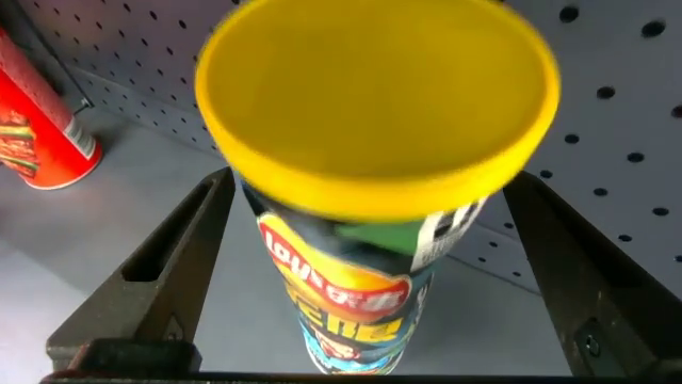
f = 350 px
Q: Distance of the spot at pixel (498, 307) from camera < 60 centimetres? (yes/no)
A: Yes
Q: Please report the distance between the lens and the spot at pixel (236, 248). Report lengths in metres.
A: 0.271 metres
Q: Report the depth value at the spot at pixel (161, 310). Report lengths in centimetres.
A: 7.4 centimetres
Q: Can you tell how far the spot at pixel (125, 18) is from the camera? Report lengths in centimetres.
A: 25.6 centimetres
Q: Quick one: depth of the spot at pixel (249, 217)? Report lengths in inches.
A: 11.4 inches
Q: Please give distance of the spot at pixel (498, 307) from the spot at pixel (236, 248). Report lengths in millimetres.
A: 196 millimetres
